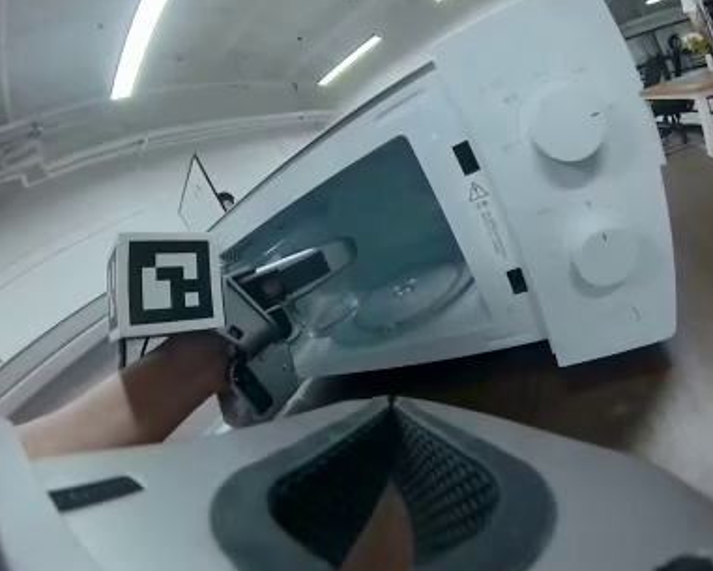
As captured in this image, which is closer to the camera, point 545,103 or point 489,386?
point 545,103

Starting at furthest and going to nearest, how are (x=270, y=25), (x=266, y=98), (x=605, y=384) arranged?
(x=266, y=98) → (x=270, y=25) → (x=605, y=384)

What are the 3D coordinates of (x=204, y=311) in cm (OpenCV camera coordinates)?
(-9.7, 1.8, 17.3)

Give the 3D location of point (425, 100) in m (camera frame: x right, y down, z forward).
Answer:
(0.044, -0.124, 0.162)

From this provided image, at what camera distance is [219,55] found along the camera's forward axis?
10.172 ft

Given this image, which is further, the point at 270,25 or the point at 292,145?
the point at 292,145

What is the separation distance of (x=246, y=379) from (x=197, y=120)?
433.6 cm

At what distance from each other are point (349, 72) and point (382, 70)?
0.746 metres

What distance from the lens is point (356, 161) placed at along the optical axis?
0.209m

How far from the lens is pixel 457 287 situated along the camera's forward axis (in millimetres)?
318

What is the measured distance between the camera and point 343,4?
3145 mm

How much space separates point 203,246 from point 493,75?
203mm

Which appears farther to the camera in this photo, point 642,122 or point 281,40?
point 281,40

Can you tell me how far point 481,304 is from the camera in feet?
0.858

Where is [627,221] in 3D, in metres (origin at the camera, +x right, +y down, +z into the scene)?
(0.154, -0.034, 0.116)

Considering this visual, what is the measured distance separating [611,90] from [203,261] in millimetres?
258

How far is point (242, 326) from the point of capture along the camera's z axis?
189 millimetres

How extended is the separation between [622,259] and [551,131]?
3.29 inches

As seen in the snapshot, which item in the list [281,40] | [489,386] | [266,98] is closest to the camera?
[489,386]

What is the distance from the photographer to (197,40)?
2.615 m

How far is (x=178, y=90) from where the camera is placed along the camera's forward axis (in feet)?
9.974

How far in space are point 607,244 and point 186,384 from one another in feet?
0.950

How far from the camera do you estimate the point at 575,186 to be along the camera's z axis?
0.123m
